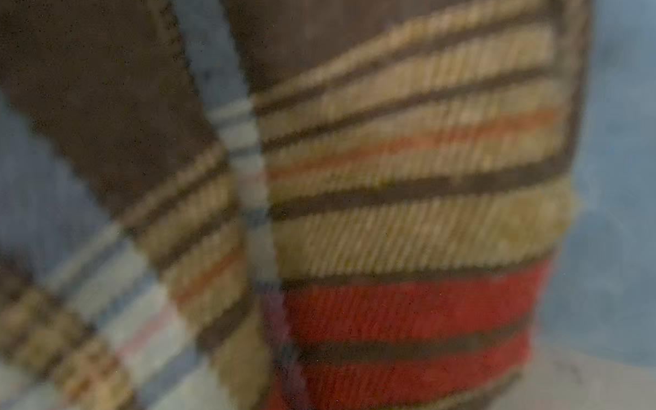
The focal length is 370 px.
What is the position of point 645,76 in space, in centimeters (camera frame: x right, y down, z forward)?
(5.2, -1.9, 6.0)

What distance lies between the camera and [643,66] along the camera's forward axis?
0.060 metres

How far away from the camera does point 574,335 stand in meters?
0.077

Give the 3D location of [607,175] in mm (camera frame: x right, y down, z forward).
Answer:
(52, -5, 67)

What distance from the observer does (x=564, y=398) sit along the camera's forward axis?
81 millimetres

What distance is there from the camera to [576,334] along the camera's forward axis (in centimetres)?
7.7

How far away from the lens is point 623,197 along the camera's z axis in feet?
0.218

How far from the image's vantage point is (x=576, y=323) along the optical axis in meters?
0.076

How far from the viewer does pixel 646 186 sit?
2.51 inches

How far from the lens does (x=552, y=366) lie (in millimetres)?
81

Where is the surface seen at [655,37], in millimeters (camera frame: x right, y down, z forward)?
(52, -25, 59)

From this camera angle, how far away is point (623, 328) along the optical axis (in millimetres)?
71
